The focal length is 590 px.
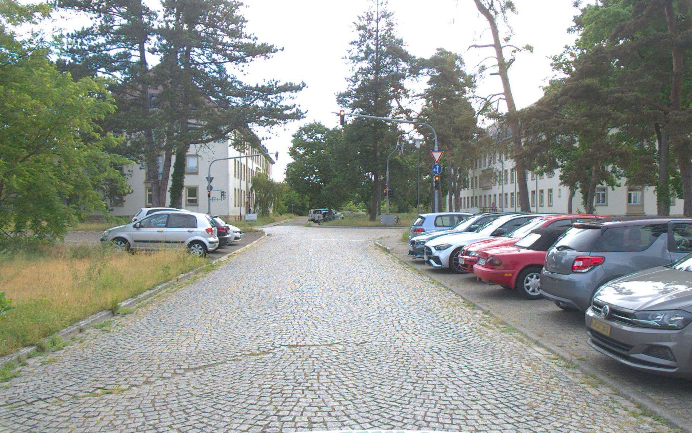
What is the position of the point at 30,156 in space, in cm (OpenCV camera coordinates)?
(-961, -174, 1801)

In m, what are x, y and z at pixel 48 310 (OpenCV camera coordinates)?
(-4.22, 1.27, 8.40)

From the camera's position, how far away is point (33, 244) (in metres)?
18.1

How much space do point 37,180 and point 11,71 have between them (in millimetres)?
3620

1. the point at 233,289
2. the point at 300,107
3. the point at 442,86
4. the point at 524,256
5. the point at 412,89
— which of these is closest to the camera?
the point at 524,256

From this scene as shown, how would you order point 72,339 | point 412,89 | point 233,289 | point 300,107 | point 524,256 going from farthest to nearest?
point 412,89, point 300,107, point 233,289, point 524,256, point 72,339

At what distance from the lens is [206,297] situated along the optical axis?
1071 cm

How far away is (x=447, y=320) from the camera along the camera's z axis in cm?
846

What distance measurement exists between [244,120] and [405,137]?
26.7 metres

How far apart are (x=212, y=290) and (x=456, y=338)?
231 inches

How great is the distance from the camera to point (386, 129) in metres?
60.3

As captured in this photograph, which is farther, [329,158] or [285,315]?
[329,158]

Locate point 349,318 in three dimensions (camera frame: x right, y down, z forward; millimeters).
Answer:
(51, 1396, 8432)

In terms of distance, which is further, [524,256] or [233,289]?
[233,289]

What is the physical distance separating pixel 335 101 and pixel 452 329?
183 feet

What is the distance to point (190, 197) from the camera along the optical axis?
68.0 m

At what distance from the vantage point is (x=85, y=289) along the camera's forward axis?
1035 centimetres

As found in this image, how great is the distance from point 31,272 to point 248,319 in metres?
8.21

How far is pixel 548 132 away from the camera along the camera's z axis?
68.4 feet

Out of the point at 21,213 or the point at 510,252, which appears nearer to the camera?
the point at 510,252

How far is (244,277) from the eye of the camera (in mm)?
13834

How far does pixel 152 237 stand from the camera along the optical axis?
1924 centimetres

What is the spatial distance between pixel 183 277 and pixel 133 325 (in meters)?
5.82
